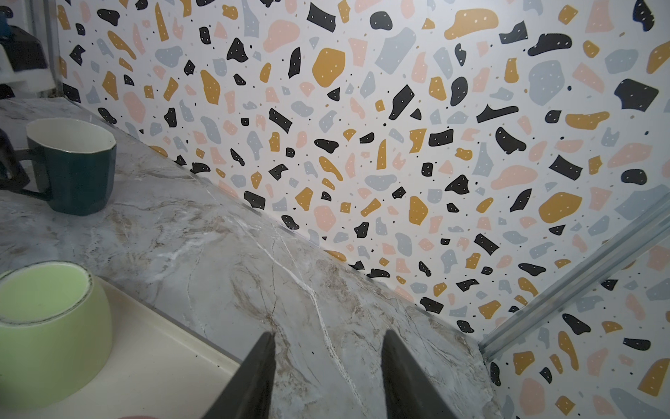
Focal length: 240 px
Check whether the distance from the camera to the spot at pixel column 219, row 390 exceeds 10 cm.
Yes

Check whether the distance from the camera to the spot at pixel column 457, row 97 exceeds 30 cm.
Yes

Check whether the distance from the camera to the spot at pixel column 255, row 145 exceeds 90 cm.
No

